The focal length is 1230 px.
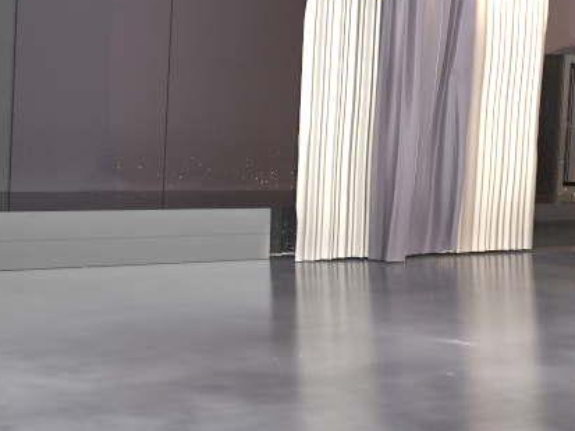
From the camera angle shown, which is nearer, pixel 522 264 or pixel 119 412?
pixel 119 412

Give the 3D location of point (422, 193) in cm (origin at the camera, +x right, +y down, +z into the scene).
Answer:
(82, -13, 748)

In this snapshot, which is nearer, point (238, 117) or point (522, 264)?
point (522, 264)

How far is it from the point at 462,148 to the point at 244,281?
1.88 m

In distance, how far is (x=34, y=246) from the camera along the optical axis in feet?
21.2

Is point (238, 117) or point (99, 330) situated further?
point (238, 117)

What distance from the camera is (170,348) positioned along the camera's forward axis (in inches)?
186

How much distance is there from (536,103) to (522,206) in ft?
2.27

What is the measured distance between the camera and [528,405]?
4.06 meters

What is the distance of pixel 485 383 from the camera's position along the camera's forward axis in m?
4.35

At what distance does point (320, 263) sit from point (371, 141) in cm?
81

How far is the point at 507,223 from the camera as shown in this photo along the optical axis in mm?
8019

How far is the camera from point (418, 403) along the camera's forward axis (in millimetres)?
4029

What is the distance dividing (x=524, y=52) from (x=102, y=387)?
15.5ft

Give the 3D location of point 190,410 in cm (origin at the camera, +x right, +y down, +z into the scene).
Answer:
(-29, 60, 384)

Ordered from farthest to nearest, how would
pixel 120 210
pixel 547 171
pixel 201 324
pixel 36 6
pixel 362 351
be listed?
pixel 547 171 > pixel 36 6 > pixel 120 210 > pixel 201 324 > pixel 362 351

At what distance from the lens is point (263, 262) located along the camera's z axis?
7.11 metres

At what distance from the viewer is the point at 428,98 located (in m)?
7.38

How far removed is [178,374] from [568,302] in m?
2.58

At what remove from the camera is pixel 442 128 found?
7569mm

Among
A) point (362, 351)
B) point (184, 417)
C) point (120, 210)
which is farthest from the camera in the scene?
point (120, 210)

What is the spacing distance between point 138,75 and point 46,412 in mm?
4257

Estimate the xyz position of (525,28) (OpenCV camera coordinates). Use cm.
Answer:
(156, -123, 795)
